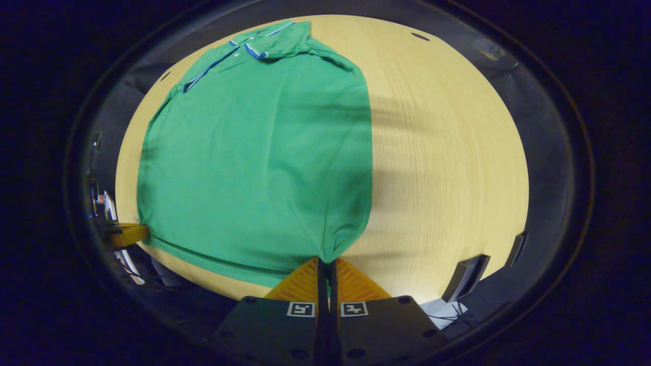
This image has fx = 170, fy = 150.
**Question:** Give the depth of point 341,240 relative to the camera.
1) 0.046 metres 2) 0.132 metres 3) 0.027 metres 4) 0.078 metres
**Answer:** 2

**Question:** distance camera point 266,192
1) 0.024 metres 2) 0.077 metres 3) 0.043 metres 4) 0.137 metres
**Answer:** 4

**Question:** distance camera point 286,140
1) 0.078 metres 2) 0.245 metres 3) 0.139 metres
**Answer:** 3

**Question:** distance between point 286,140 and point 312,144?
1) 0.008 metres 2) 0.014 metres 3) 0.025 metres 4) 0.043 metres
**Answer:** 3

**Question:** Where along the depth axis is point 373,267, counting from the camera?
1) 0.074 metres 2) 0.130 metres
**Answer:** 2

